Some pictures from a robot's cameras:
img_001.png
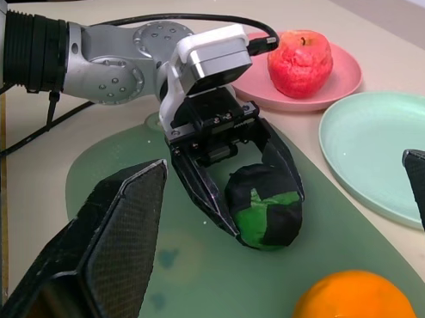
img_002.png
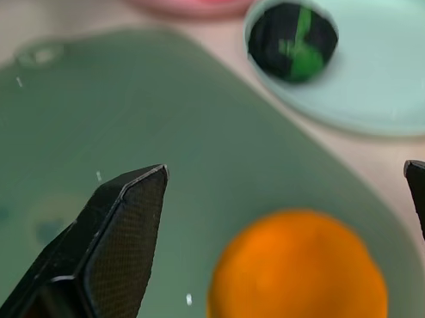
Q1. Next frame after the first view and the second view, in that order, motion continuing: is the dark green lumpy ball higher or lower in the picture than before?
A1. higher

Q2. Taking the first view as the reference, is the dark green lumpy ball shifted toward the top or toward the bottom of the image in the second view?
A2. toward the top

